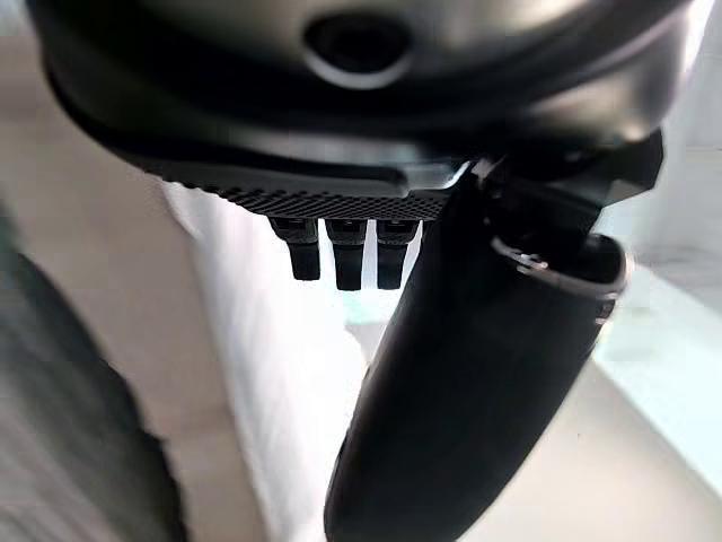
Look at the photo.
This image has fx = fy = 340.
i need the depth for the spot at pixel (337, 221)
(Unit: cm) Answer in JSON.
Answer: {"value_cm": 13.3}
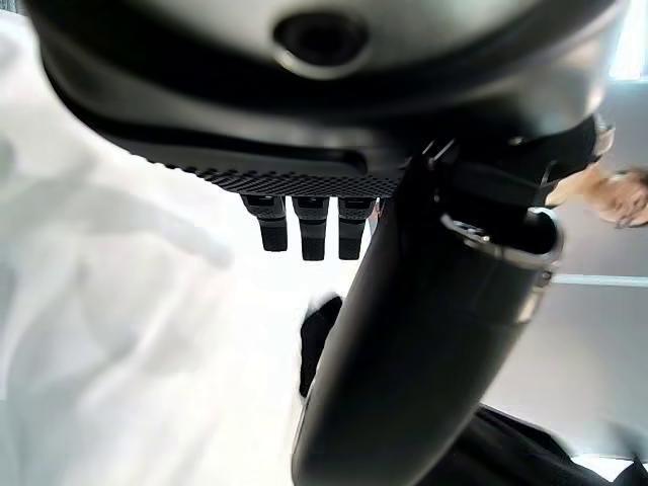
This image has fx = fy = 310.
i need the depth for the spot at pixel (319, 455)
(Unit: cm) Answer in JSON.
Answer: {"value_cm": 8.7}
